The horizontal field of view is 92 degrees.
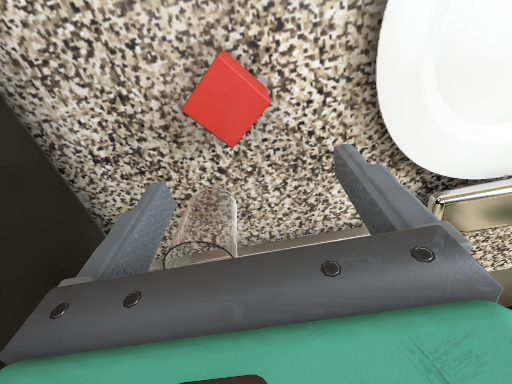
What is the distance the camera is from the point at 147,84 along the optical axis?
0.734 feet

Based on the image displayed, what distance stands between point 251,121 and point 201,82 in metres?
0.046

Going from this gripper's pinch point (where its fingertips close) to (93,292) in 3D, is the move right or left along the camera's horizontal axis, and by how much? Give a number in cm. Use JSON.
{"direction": "left", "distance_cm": 4.1}

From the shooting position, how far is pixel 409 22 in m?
0.189

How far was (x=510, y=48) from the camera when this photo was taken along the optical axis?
0.688 ft

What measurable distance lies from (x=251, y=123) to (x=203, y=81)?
0.152ft

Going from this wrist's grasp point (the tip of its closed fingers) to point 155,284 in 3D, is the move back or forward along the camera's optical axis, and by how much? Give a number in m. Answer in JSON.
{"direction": "back", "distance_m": 0.087}

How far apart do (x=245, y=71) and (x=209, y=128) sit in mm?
57

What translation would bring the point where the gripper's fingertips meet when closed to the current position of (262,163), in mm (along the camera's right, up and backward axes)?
(11, 22, -117)

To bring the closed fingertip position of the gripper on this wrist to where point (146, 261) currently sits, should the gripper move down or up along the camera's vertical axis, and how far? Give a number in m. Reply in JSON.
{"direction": "down", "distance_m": 0.042}

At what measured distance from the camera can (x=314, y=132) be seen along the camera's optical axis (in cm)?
25.2

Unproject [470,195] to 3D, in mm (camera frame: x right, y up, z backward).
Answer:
(221, -4, -253)

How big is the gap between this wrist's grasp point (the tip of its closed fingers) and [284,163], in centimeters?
12.5

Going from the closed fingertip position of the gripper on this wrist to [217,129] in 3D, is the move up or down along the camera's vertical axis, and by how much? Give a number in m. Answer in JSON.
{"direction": "up", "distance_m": 0.041}

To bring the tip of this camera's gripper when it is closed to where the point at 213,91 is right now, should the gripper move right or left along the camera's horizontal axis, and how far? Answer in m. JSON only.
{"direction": "left", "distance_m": 0.027}

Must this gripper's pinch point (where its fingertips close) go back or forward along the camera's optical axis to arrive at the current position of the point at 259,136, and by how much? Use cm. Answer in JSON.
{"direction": "forward", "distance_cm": 10.0}

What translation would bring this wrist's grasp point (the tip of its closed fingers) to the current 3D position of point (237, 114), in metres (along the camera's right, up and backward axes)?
(-0.011, 0.051, -0.038)

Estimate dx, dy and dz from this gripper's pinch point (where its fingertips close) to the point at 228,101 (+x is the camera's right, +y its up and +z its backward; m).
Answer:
(-0.017, 0.059, -0.033)

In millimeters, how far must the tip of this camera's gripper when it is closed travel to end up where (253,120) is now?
63

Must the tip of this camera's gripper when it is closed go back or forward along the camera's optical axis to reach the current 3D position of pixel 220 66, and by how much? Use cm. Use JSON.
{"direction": "forward", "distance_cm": 2.0}
